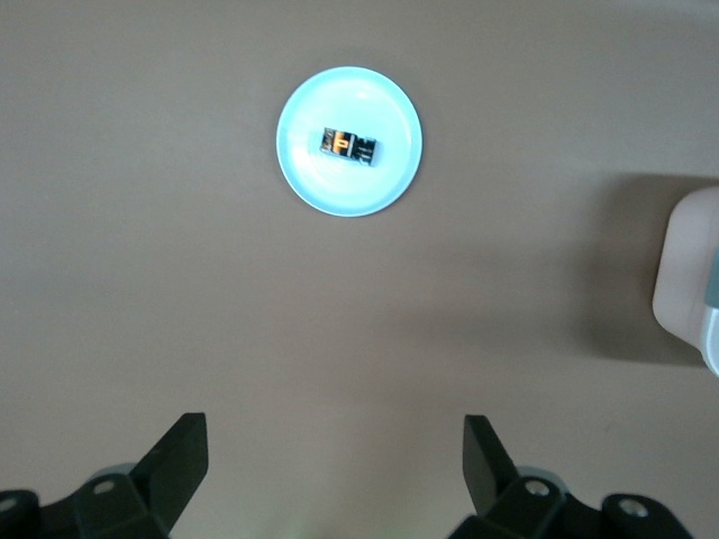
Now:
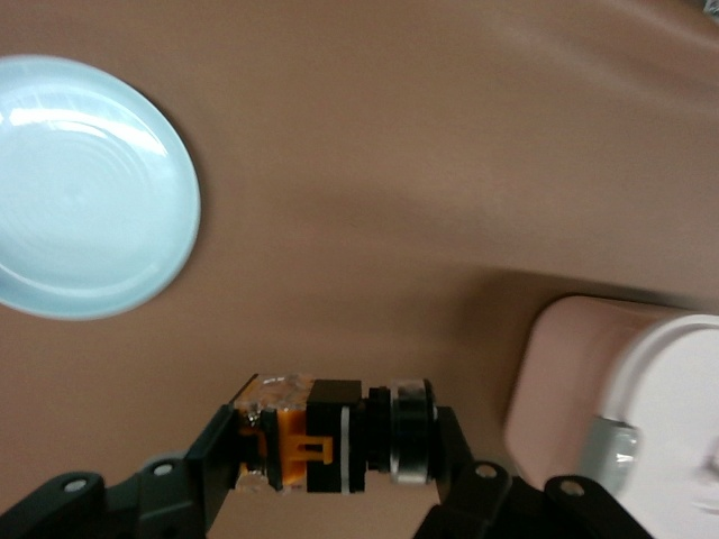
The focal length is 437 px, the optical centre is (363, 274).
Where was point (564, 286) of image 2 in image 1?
[692, 184]
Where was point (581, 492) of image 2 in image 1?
on the gripper
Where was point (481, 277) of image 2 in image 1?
[620, 182]
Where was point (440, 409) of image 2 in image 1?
on the gripper
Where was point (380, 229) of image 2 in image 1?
[538, 151]
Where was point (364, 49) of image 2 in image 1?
[521, 30]
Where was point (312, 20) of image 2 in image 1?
[487, 18]
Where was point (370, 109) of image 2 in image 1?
[527, 69]
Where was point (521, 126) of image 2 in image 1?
[645, 63]
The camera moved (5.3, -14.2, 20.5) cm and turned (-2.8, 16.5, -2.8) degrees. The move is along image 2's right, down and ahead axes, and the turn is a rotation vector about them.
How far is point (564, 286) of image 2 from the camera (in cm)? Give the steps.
Same point in image 1: (692, 184)
Lens distortion: small
Without the rotation = (692, 184) rotated by (2.8, -16.5, 2.8) degrees = (532, 188)
Shift in y = 188 - 286 = -98 px
Pixels from centre = 188 - 274 = -86 px
Depth = (focal length * move down - pixels from centre * move ahead) / shift = (437 * (-14.2) - (-86) * 20.5) / (-98) = (-6205.4 - (-1763)) / (-98) = -4442.4 / (-98) = 45.3 cm
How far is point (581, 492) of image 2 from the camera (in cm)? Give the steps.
Same point in image 1: it moves with the camera, so can't triangulate
Depth ~ 10.1 cm
